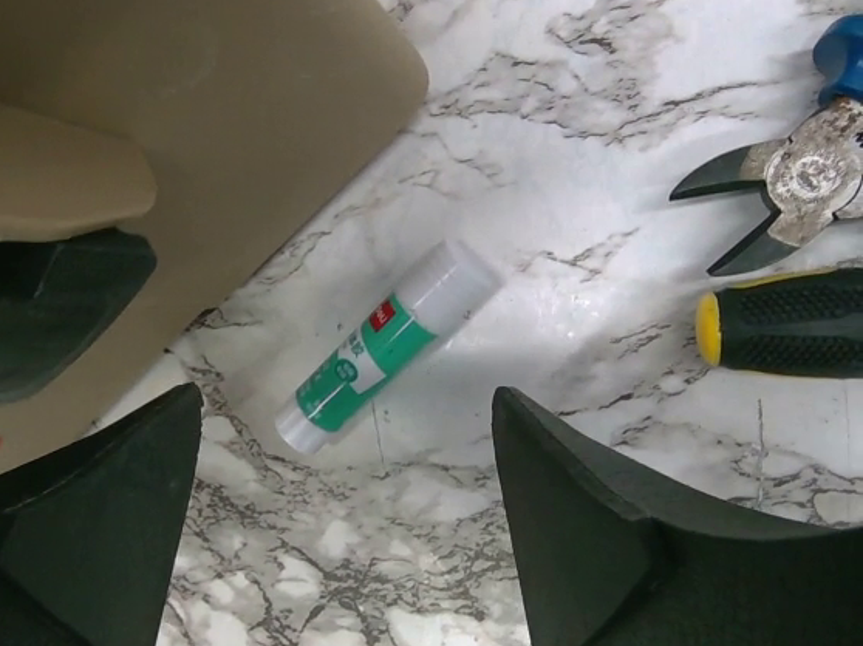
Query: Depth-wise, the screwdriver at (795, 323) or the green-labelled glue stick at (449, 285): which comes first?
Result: screwdriver
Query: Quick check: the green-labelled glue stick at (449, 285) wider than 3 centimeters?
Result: No.
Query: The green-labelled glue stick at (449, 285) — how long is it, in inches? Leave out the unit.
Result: 3.2
